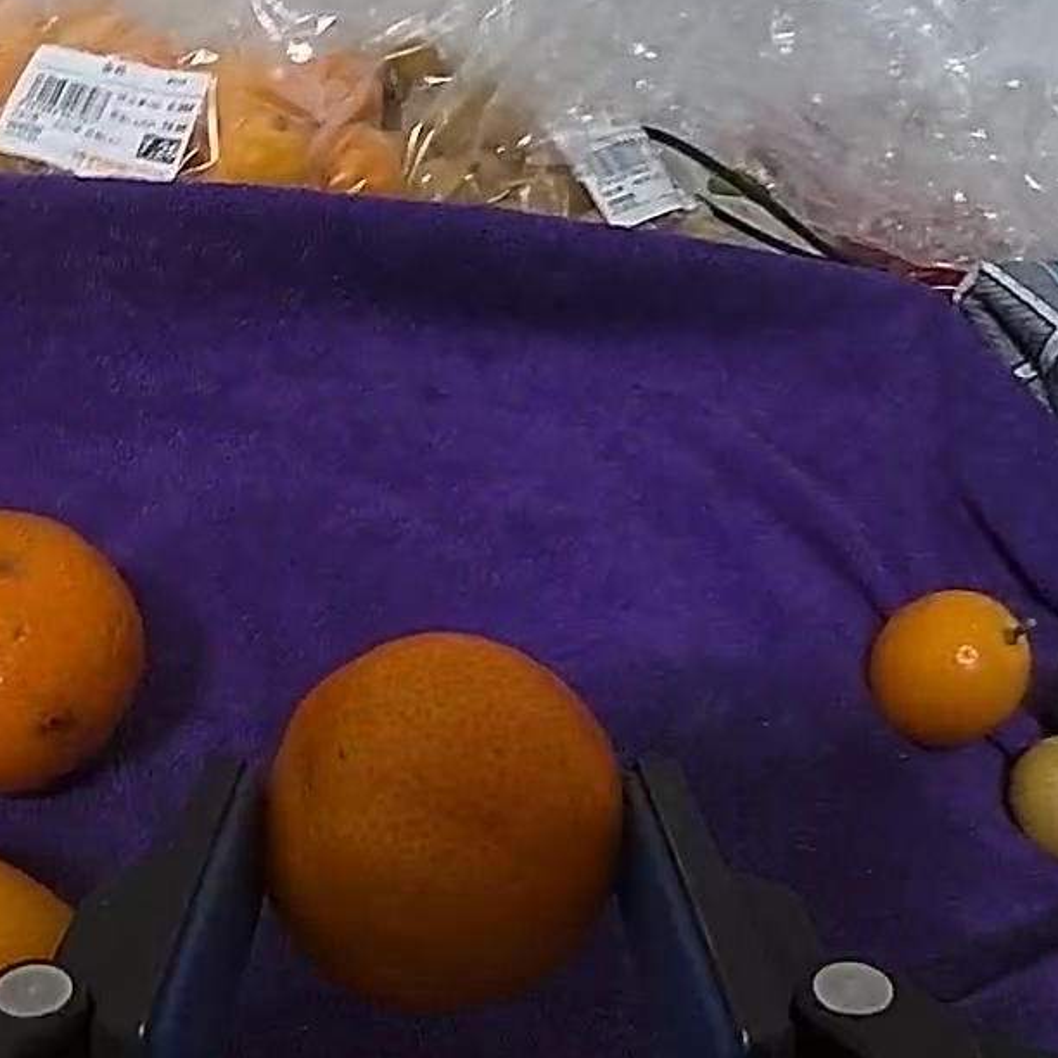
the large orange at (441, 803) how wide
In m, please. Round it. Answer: 0.04
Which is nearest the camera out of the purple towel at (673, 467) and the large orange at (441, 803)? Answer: large orange
